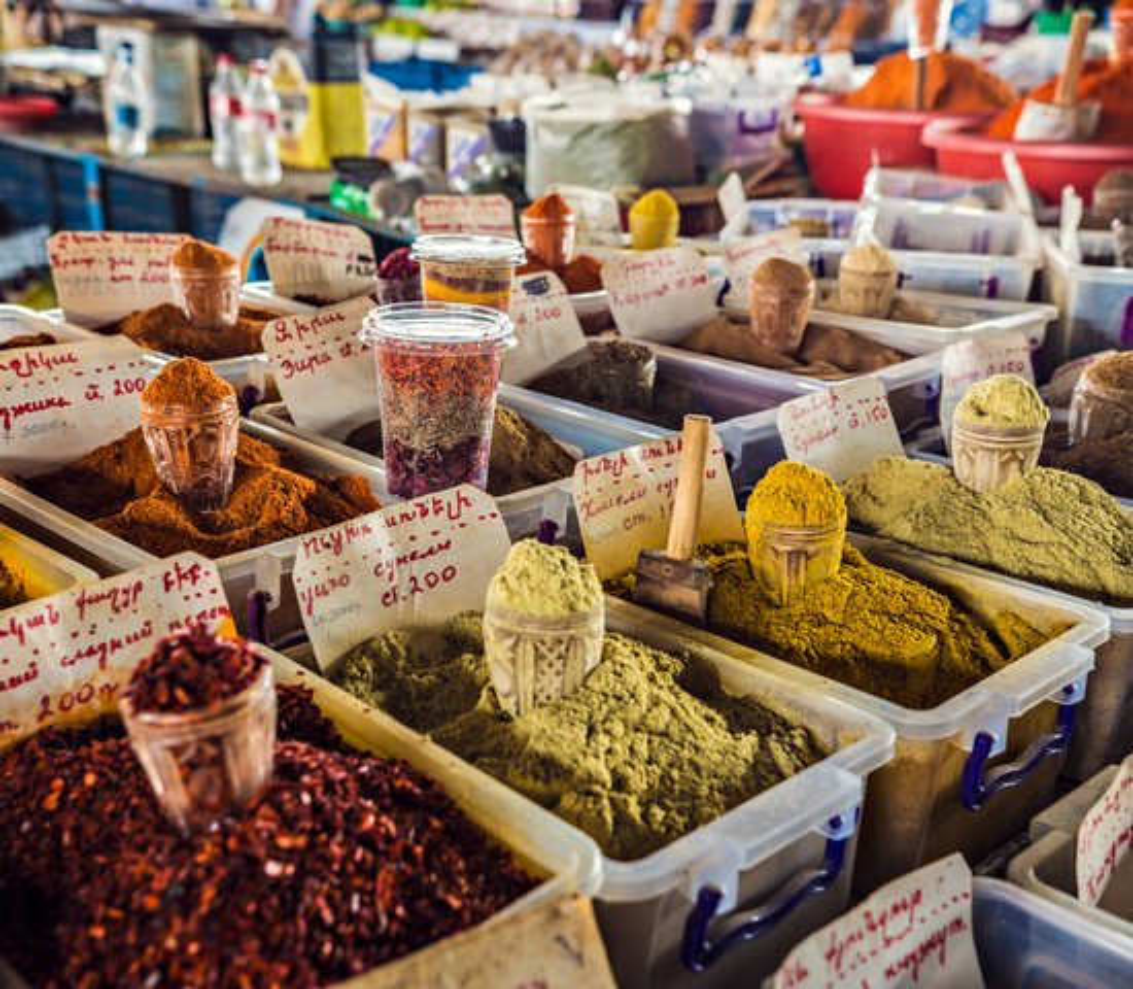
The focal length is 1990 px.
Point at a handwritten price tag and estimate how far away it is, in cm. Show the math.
Pixel: (398, 569)
Endpoints: (301, 610), (501, 522)
Size in the image = sqrt((501 - 301)^2 + (610 - 522)^2) = 219 px
Actual size: about 14.3 cm
Distance from the camera = focal length * actual size / size in the image = 1990 * 14.3 / 219 = 129.9 cm
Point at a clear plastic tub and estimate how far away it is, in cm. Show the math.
Pixel: (954, 726)
Endpoints: (608, 610), (1090, 685)
Size in the image = sqrt((1090 - 608)^2 + (685 - 610)^2) = 488 px
Actual size: about 30.8 cm
Distance from the camera = focal length * actual size / size in the image = 1990 * 30.8 / 488 = 125.6 cm
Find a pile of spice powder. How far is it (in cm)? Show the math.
Pixel: (592, 734)
Endpoints: (332, 676), (818, 759)
Size in the image = sqrt((818 - 332)^2 + (759 - 676)^2) = 493 px
Actual size: about 29.5 cm
Distance from the camera = focal length * actual size / size in the image = 1990 * 29.5 / 493 = 119.1 cm
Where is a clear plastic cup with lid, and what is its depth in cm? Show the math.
Pixel: (437, 392)
Endpoints: (433, 491), (439, 303)
Size in the image = sqrt((439 - 433)^2 + (491 - 303)^2) = 188 px
Actual size: about 14.1 cm
Distance from the camera = focal length * actual size / size in the image = 1990 * 14.1 / 188 = 149.2 cm
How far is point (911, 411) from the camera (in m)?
1.883
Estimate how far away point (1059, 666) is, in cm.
128.4
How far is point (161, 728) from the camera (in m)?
1.014
